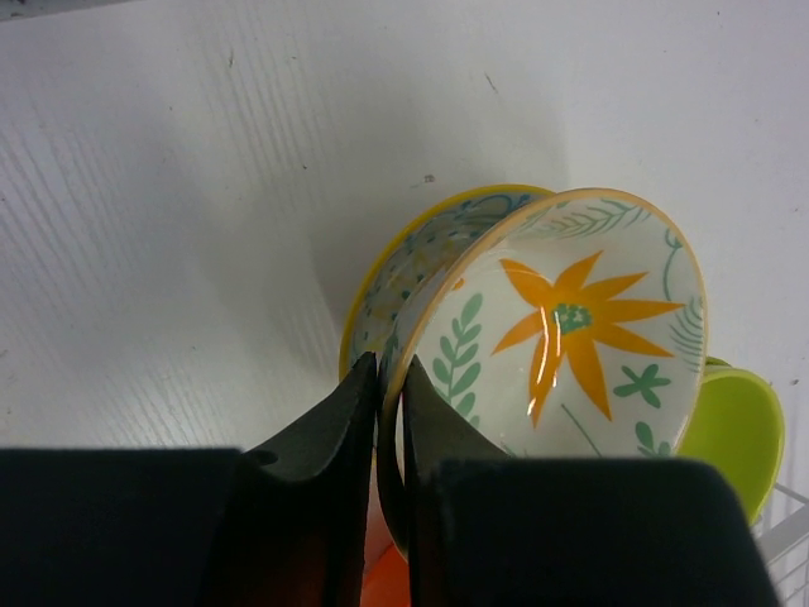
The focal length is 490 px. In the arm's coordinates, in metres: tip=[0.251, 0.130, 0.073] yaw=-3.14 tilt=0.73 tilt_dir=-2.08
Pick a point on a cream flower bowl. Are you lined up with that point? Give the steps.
Cream flower bowl: pixel (569, 329)
Spot straight below the gripper: (326, 333)
Gap right in the image: about 0.082 m
Gap up in the image: about 0.007 m
Image right, in the arm's axes = (cos(yaw), sin(yaw)) = (cos(-3.14), sin(-3.14)) = (-1.000, -0.002)
Image up, in the arm's axes = (-sin(yaw), cos(yaw)) = (0.002, -1.000)
Move = gap right * image right + gap up * image up = 0.082 * (-1.000, -0.002) + 0.007 * (0.002, -1.000) = (-0.082, -0.007) m
Goal = tip + move = (0.251, 0.130) + (-0.082, -0.007) = (0.169, 0.123) m
Distance to move = sqrt((-0.082)^2 + (-0.007)^2) = 0.082 m
Lined up (within 0.02 m)? 0.082 >= 0.02, so no
